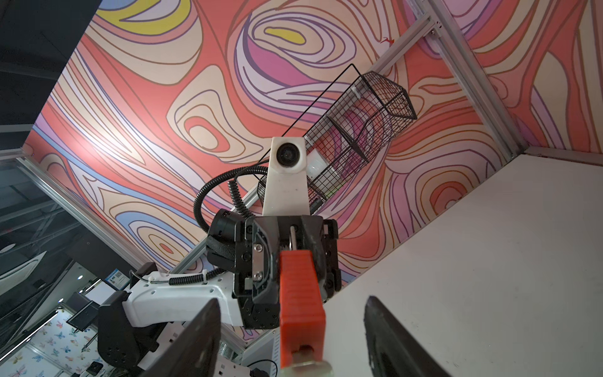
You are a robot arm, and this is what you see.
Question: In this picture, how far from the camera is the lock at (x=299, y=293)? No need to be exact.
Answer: The depth is 10 centimeters.

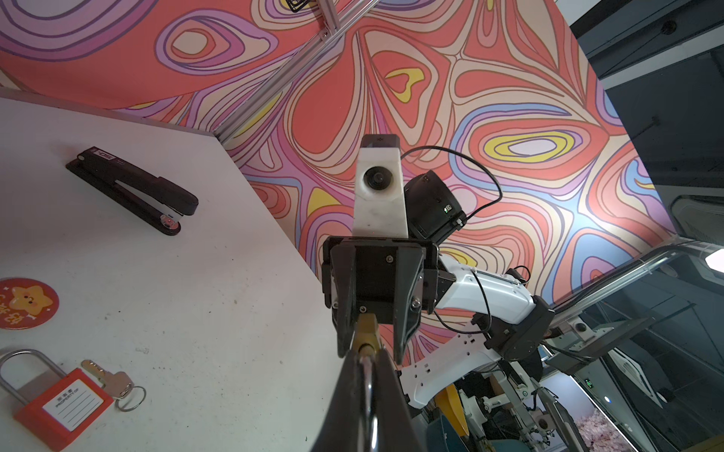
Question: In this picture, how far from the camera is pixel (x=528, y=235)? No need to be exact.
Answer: The depth is 76 centimeters.

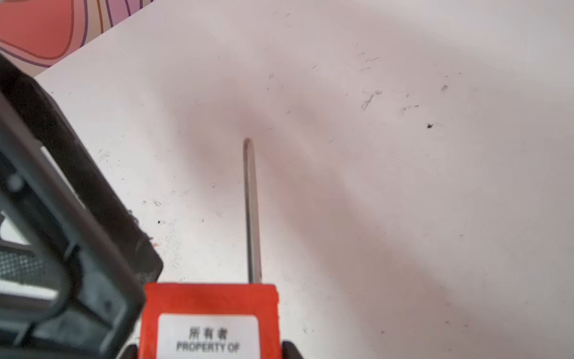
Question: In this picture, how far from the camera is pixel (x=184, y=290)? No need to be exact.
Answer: The depth is 9 centimeters.

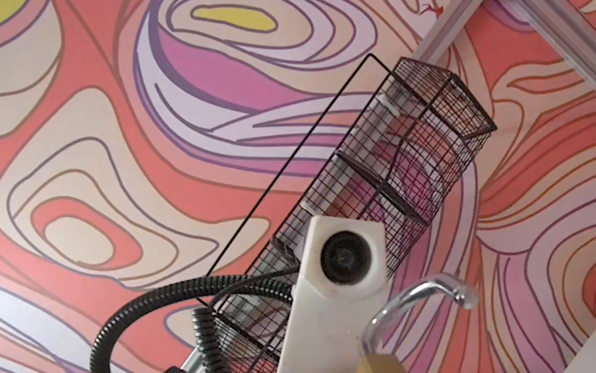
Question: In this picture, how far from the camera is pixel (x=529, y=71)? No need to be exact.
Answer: The depth is 66 centimeters.

